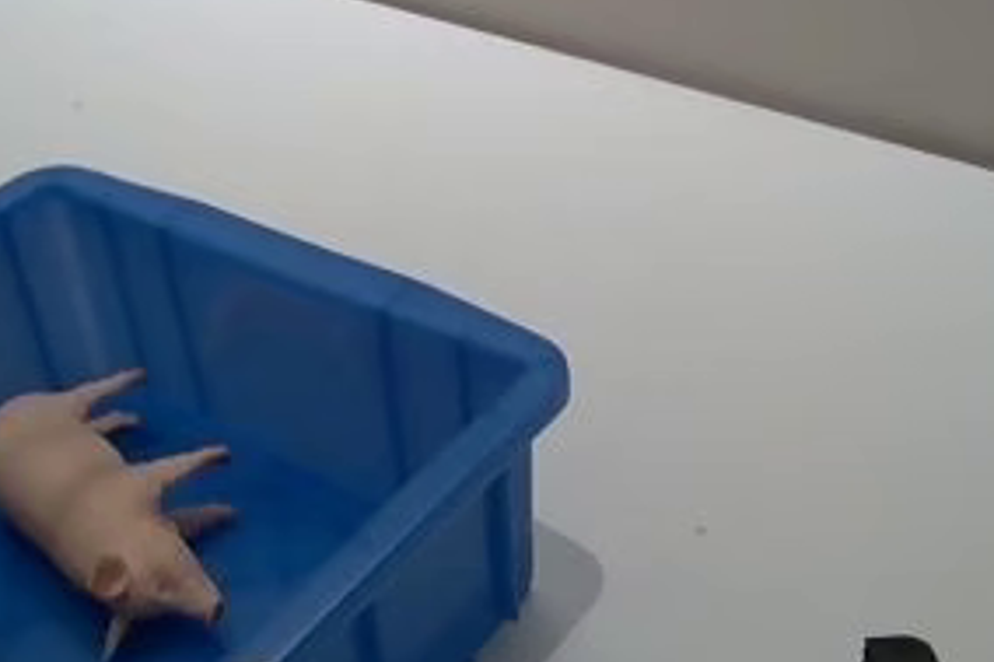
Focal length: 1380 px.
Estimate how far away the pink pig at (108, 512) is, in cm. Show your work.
True span: about 4.3 cm
Edges: (50, 555), (191, 451)
Span in pixels = sqrt((191 - 50)^2 + (555 - 451)^2) = 175 px
Distance from the camera = focal length * true span / span in pixels = 1380 * 4.3 / 175 = 33.9 cm
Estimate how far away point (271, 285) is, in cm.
35.2
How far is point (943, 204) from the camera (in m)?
0.49
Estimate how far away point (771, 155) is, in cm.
52.0
